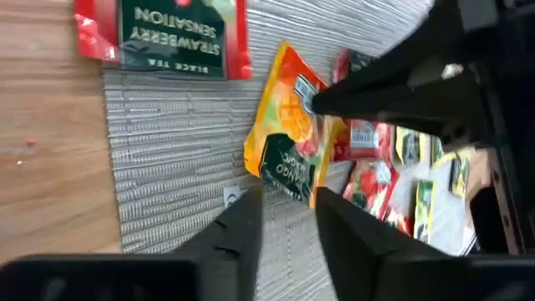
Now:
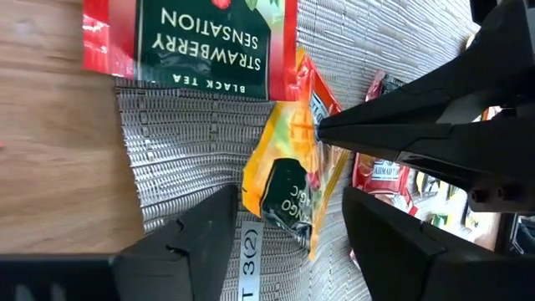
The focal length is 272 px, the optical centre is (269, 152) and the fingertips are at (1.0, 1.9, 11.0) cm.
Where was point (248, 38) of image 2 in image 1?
[207, 28]
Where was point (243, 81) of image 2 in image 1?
[206, 63]
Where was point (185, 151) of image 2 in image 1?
[166, 126]
